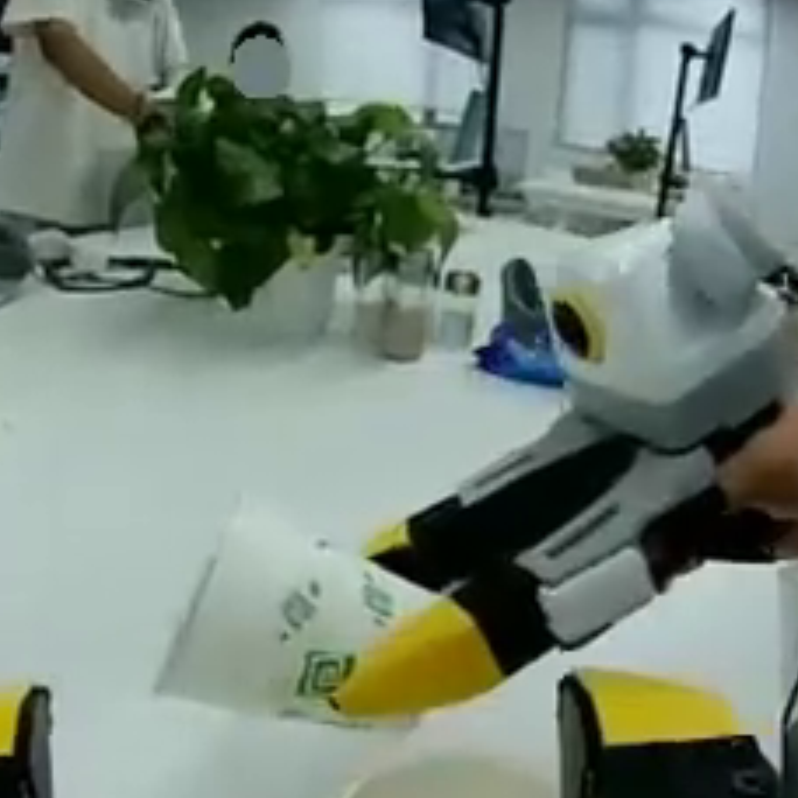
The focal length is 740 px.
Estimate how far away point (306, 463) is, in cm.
59.7
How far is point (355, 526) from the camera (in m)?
0.510
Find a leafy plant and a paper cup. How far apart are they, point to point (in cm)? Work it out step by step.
Leafy plant: pixel (264, 183), depth ≈ 73.6 cm
Paper cup: pixel (288, 607), depth ≈ 21.0 cm
Difference across the image ≈ 24.1 cm
Depth difference = 73.6 - 21.0 = 52.6 cm
Total distance = √(difference across the image² + depth difference²) = √(24.1² + 52.6²) = 57.9 cm
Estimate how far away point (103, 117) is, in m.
1.483
